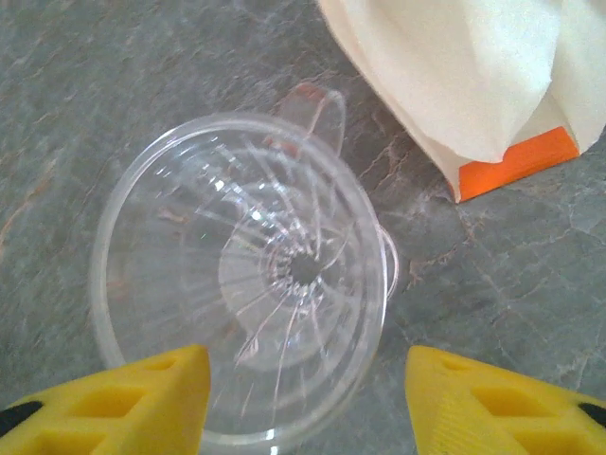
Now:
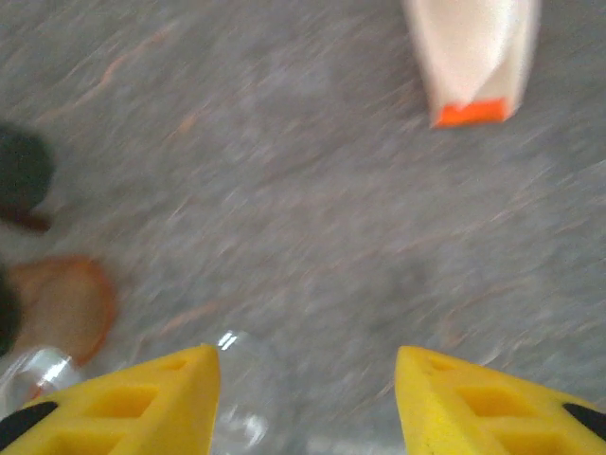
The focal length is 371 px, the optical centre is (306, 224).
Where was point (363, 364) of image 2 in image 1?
out of view
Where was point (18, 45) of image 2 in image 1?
out of view
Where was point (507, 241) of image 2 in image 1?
out of view
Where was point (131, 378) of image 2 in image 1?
on the gripper
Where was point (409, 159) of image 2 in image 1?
[435, 265]
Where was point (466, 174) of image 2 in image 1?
[540, 267]
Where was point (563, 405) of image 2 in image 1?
on the gripper
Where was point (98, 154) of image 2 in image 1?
[15, 357]
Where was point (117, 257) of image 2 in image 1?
out of view
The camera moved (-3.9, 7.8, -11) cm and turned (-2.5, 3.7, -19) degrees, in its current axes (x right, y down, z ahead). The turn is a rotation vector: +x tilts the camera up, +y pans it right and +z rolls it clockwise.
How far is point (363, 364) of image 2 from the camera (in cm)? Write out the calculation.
Same point in image 1: out of view, so can't triangulate
Depth by eye ≈ 27.4 cm
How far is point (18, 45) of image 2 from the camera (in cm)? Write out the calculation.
Same point in image 1: out of view, so can't triangulate
Depth by eye ≈ 40.8 cm
